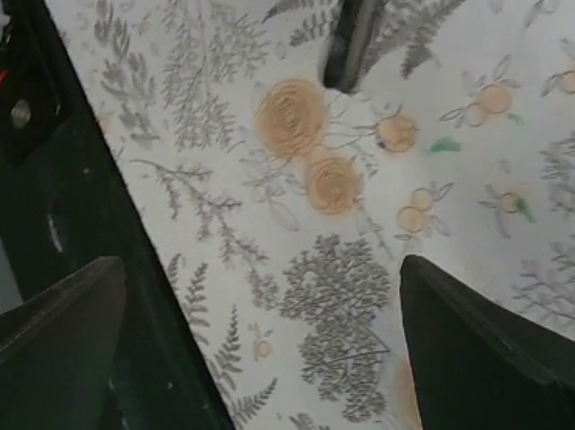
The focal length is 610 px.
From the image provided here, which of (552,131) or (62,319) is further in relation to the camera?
(552,131)

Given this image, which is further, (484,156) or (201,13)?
(201,13)

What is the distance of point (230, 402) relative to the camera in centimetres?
32.2

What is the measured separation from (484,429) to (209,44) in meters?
0.28

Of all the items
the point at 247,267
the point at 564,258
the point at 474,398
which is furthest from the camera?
the point at 247,267

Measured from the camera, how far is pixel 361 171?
284mm

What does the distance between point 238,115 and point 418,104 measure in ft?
0.32

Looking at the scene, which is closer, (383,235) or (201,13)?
(383,235)

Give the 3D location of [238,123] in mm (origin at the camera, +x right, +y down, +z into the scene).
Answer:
(-26, -49, 321)

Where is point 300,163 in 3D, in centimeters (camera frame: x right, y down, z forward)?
(0.6, -2.5, 30.1)

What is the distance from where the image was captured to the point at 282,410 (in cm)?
30.6

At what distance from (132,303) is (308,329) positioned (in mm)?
121

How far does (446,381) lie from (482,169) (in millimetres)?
156

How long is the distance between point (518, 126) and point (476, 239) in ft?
0.16

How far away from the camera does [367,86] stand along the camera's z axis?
0.28m

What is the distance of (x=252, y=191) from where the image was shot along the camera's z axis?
31.6 centimetres

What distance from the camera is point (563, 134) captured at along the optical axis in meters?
0.24

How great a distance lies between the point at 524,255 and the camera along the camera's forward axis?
0.805 ft

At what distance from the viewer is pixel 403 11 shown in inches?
10.73

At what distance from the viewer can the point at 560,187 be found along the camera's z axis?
9.39 inches

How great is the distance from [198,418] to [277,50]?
0.20 m

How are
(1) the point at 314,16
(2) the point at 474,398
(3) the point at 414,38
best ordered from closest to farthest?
(2) the point at 474,398 → (3) the point at 414,38 → (1) the point at 314,16

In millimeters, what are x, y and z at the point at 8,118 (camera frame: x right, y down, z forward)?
(-200, -69, 427)
